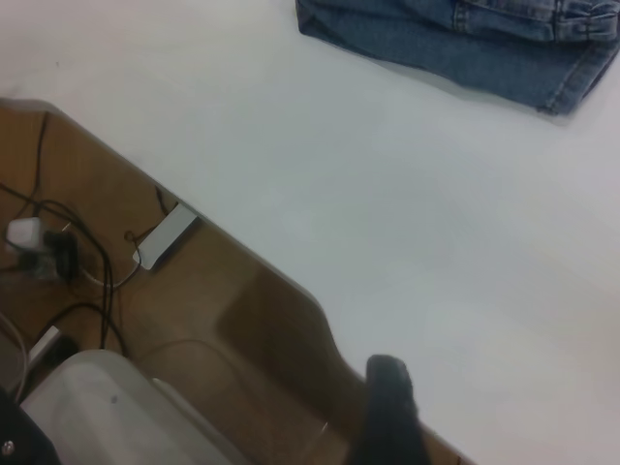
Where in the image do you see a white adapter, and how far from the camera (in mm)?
(24, 235), 1702 mm

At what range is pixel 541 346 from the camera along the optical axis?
38.8 centimetres

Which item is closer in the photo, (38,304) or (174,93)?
(174,93)

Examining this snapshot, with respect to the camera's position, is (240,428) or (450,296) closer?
(450,296)

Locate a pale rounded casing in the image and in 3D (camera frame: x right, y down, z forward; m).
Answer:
(107,412), at (-0.276, 0.244, 0.830)

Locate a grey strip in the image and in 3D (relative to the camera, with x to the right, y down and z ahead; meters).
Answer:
(166, 235), at (-0.410, -0.005, 1.743)

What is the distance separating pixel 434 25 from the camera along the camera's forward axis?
48.0 centimetres

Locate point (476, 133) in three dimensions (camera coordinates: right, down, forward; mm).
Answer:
(132, -81, 457)

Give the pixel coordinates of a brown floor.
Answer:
(223, 310)

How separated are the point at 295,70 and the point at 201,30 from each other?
0.10 m

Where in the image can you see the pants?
(465, 39)

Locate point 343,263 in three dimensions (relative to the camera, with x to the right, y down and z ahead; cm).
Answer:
(2.8, 1.9, 42.7)

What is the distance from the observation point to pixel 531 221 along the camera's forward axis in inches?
16.65

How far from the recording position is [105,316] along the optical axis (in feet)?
5.47

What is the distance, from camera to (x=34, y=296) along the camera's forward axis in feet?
5.64

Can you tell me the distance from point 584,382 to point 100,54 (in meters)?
0.48

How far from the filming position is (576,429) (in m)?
0.36

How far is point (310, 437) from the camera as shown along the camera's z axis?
144.8 centimetres

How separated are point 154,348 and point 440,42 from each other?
1322mm

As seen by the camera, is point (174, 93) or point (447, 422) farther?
point (174, 93)

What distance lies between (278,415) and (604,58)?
1.21m

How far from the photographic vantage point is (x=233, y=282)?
164.4cm
